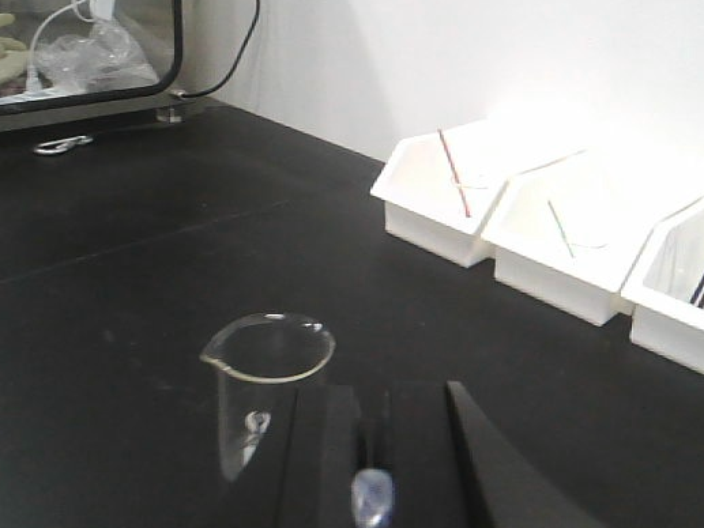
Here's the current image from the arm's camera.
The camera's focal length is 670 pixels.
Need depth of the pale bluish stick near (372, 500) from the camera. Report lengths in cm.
8.7 cm

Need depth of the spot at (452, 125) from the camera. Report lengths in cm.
99.9 cm

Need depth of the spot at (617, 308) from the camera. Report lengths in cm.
68.9 cm

